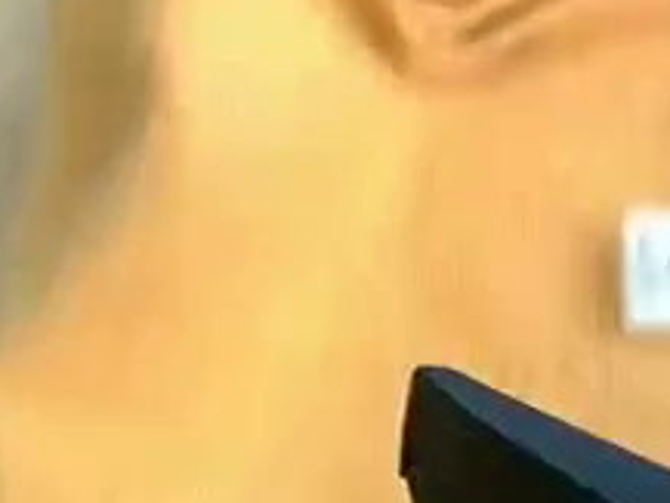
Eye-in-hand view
Question: Determine whether point column 554, row 257 is positioned at a distance of less than 18 inches from the camera.
Answer: yes

Question: Is point column 220, row 476 out past 3 inches from the camera?
Answer: yes

Question: Between point column 112, row 470 and point column 659, row 7, what's closest to the camera?
Answer: point column 112, row 470

Question: What's the spatial distance between point column 220, row 476 and point column 554, row 257, in inches? Just the number.
Answer: 3.4

Question: What distance separates point column 137, row 424 from the camera, in inches? Just the number.
Answer: 7.9

Question: Need depth of point column 619, row 171 from the camera. Report lengths in inches. Just the number.
Answer: 9.5

Question: the depth at point column 507, row 445, in inches? Just the number.
Answer: 3.6

